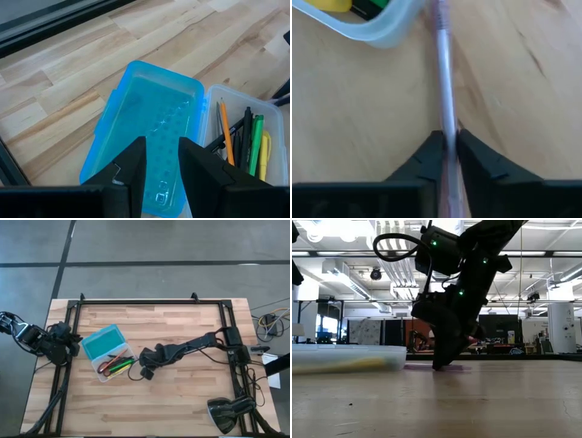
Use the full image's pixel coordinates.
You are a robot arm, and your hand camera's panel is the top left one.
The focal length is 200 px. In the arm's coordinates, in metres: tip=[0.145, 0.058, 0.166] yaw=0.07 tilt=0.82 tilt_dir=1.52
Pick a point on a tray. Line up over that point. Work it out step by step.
Tray: at (277, 130)
Going straight down, the gripper lands at: (136, 184)
Error right in the image ≈ 0.231 m
Error up in the image ≈ 0.083 m
Image right, in the arm's axes = (cos(yaw), sin(yaw)) = (cos(0.07), sin(0.07)) = (0.998, 0.070)
Image up, in the arm's axes = (-sin(yaw), cos(yaw)) = (-0.070, 0.998)
Move = error right · image right + error up · image up = 0.231 · (0.998, 0.070) + 0.083 · (-0.070, 0.998) = (0.225, 0.099) m
Target = tip + move = (0.145, 0.058) + (0.225, 0.099) = (0.370, 0.157) m
Length of the move = √(0.225² + 0.099²) = 0.246 m
Lined up already (within 0.02 m)? 0.246 ≥ 0.02, so no
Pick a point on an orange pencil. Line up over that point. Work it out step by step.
Orange pencil: at (225, 130)
Going straight down, the gripper lands at: (136, 184)
Error right in the image ≈ 0.138 m
Error up in the image ≈ 0.079 m
Image right, in the arm's axes = (cos(yaw), sin(yaw)) = (cos(0.07), sin(0.07)) = (0.998, 0.070)
Image up, in the arm's axes = (-sin(yaw), cos(yaw)) = (-0.070, 0.998)
Move = error right · image right + error up · image up = 0.138 · (0.998, 0.070) + 0.079 · (-0.070, 0.998) = (0.132, 0.089) m
Target = tip + move = (0.145, 0.058) + (0.132, 0.089) = (0.277, 0.147) m
Length of the move = √(0.132² + 0.089²) = 0.159 m
Lined up already (within 0.02 m)? 0.159 ≥ 0.02, so no
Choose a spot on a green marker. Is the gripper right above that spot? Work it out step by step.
Green marker: at (257, 142)
Going straight down, the gripper lands at: (136, 184)
Error right in the image ≈ 0.188 m
Error up in the image ≈ 0.061 m
Image right, in the arm's axes = (cos(yaw), sin(yaw)) = (cos(0.07), sin(0.07)) = (0.998, 0.070)
Image up, in the arm's axes = (-sin(yaw), cos(yaw)) = (-0.070, 0.998)
Move = error right · image right + error up · image up = 0.188 · (0.998, 0.070) + 0.061 · (-0.070, 0.998) = (0.183, 0.074) m
Target = tip + move = (0.145, 0.058) + (0.183, 0.074) = (0.328, 0.132) m
Length of the move = √(0.183² + 0.074²) = 0.197 m
Lined up (within 0.02 m)? 0.197 ≥ 0.02, so no
